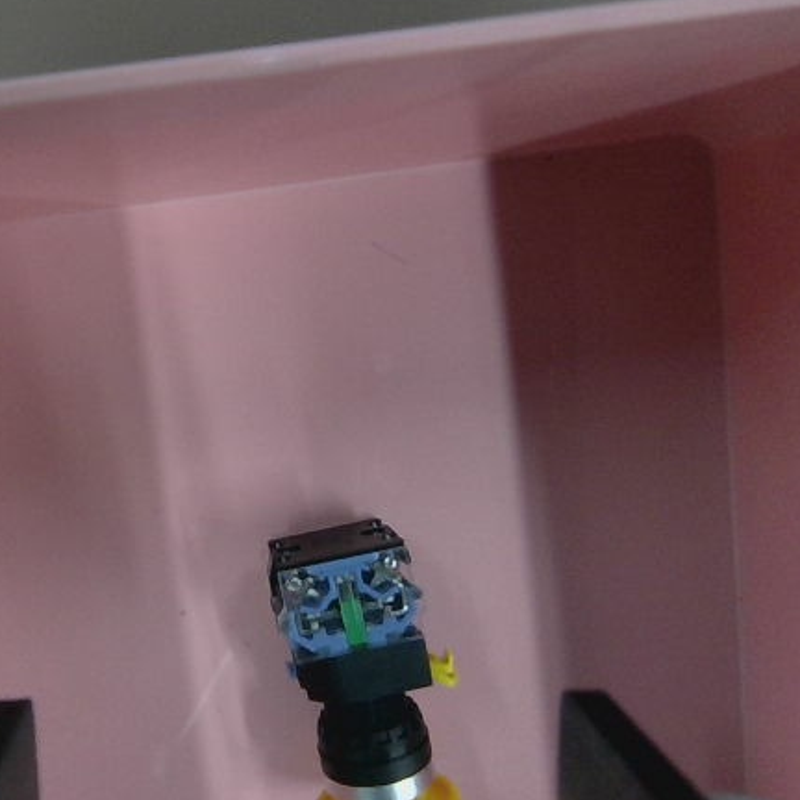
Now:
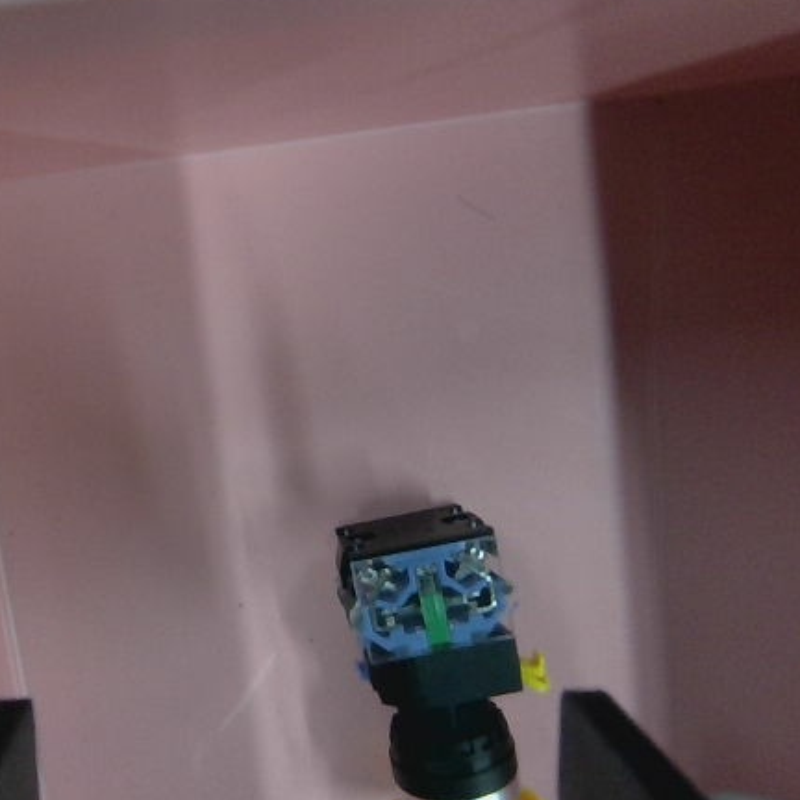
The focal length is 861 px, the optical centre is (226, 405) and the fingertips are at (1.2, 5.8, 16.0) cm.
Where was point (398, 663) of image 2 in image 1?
[321, 662]
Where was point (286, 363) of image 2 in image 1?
[222, 393]
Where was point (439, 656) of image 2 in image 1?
[358, 655]
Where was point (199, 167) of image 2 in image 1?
[138, 216]
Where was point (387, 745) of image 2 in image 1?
[316, 738]
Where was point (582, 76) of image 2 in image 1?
[480, 138]
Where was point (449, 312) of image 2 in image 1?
[366, 345]
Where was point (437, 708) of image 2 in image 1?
[358, 702]
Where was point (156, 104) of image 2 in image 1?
[95, 170]
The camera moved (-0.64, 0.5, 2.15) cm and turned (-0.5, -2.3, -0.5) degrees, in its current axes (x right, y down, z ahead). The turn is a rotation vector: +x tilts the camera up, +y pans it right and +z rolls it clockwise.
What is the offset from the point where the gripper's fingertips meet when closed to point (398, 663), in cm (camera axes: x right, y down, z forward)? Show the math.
Same point in image 1: (321, 662)
Lens distortion: small
Corrected for the turn = (321, 662) rotated by (0.5, 2.3, 0.5) degrees = (354, 656)
Parallax in x = 354 - 398 = -44 px
Pixels from centre = 354 - 226 = 128 px
Depth = (focal length · move right - pixels from centre · move ahead) / parallax = (861 · (-0.64) - 128 · 2.15) / (-44) = (-551.04 - 275.2) / (-44) = -826.24 / (-44) = 18.8 cm
Right of the camera = (x - centre x) · depth / focal length = (398 - 226) · 18.8 / 861 = 3.8 cm
Down from the camera = (y - centre y) · depth / focal length = (663 - 405) · 18.8 / 861 = 5.6 cm
Offset = (right, down, depth) - fingertips = (3.8, 5.6, 18.8) - (1.2, 5.8, 16.0) = (2.6, -0.2, 2.8) cm
Between the fingers? no
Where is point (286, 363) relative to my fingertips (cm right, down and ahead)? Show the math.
Same point in image 1: (222, 393)
Lens distortion: small
Corrected for the turn = (222, 393) rotated by (0.5, 2.3, 0.5) degrees = (257, 386)
Parallax in x = 257 - 286 = -29 px
Pixels from centre = 257 - 226 = 31 px
Depth = (focal length · move right - pixels from centre · move ahead) / parallax = (861 · (-0.64) - 31 · 2.15) / (-29) = (-551.04 - 66.65) / (-29) = -617.69 / (-29) = 21.3 cm
Right of the camera = (x - centre x) · depth / focal length = (286 - 226) · 21.3 / 861 = 1.5 cm
Down from the camera = (y - centre y) · depth / focal length = (363 - 405) · 21.3 / 861 = -1.0 cm
Offset = (right, down, depth) - fingertips = (1.5, -1.0, 21.3) - (1.2, 5.8, 16.0) = (0.3, -6.8, 5.3) cm
Between the fingers? no
